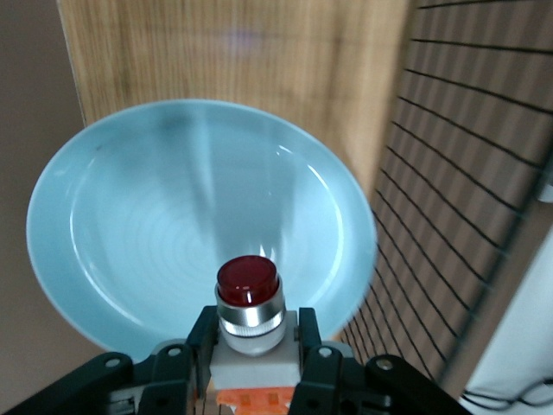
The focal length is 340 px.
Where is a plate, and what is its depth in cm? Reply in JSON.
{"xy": [155, 216], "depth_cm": 19.1}
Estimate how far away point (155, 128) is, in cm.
16.2
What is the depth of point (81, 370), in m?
0.107
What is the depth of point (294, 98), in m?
0.166
